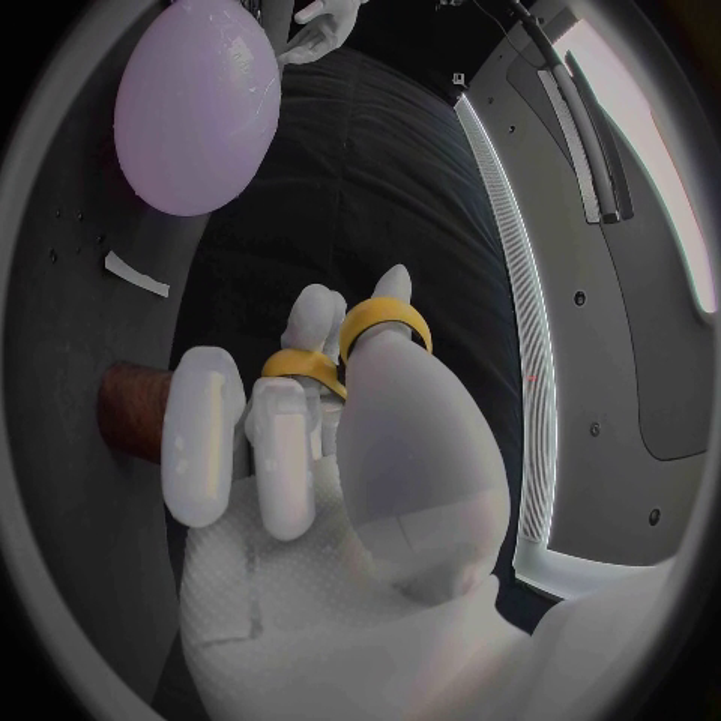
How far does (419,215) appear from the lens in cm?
91.6

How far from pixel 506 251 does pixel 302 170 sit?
1464 millimetres

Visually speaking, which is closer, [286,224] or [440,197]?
[286,224]

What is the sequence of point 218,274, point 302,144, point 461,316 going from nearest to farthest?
1. point 218,274
2. point 302,144
3. point 461,316

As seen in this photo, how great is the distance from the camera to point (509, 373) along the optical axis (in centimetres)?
106.5

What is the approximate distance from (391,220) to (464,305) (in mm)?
518

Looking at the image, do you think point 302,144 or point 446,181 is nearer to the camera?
point 302,144

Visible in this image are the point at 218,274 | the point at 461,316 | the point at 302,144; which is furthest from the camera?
the point at 461,316

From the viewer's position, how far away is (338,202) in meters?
0.750

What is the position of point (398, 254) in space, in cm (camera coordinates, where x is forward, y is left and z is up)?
(83.3, -19.5, 36.9)

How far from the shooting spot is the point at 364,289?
75.1 centimetres

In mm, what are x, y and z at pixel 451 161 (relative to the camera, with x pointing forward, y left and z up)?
(1156, -739, 1210)

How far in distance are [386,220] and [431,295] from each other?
0.345 metres

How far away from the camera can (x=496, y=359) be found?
1024 mm

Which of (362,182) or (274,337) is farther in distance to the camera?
(362,182)

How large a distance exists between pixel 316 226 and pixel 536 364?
145.4 cm

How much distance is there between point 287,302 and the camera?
64.0cm

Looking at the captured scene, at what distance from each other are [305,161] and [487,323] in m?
1.166

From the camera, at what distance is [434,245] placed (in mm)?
930

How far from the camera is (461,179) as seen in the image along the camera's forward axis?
3.811ft

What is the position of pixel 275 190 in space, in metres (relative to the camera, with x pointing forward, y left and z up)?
(0.658, 0.310, 0.536)

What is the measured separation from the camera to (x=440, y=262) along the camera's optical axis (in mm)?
930

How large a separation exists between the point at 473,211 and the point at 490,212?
0.950 feet
